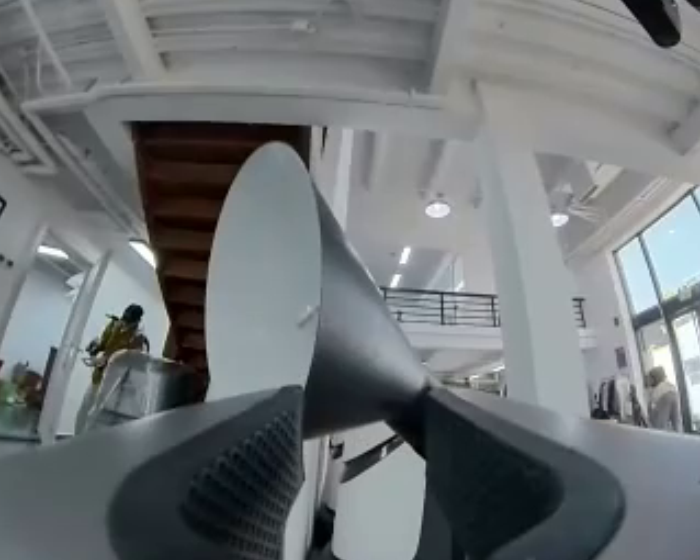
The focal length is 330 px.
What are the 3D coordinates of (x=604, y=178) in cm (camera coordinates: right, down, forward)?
(524.8, -194.1, 551.8)

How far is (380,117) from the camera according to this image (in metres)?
1.638

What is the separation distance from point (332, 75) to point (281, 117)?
0.368 m

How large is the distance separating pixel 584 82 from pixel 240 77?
2.019m

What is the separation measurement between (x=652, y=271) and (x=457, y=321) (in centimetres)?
459.8

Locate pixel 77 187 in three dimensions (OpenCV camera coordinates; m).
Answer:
(-2.631, -0.800, 2.603)

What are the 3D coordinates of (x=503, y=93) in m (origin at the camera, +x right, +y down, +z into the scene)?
(0.891, -1.062, 1.602)

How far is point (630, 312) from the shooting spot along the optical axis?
625.2cm

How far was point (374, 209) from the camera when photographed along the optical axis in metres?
7.523

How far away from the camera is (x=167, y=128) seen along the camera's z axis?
198.9 cm

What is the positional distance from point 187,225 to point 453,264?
634.0 cm

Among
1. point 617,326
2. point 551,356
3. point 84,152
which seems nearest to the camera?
point 551,356

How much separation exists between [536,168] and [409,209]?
20.422 feet

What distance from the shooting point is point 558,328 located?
1.093 m

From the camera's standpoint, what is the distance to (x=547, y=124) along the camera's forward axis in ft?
5.081

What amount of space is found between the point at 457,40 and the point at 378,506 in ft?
6.811

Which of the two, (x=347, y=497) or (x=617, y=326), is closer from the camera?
(x=347, y=497)

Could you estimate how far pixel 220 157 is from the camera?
211.6 centimetres

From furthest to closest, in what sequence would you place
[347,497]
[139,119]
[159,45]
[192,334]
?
[192,334], [139,119], [159,45], [347,497]

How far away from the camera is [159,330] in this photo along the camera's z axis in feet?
12.273

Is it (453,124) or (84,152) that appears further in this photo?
(84,152)

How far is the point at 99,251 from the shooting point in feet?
10.828
